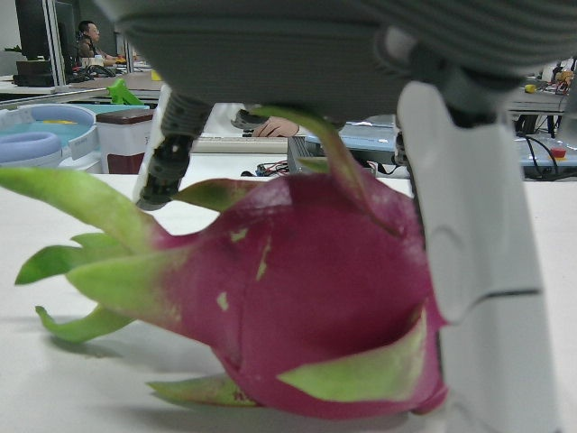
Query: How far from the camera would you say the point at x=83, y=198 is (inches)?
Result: ~6.4 inches
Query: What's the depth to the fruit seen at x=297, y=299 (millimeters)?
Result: ~133 millimeters
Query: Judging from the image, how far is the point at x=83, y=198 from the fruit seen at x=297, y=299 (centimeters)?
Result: ~9.4 centimeters
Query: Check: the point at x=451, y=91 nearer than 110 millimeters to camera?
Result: Yes
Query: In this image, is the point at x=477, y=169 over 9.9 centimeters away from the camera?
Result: No
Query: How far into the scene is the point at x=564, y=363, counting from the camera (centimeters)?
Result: ~21.8 centimeters
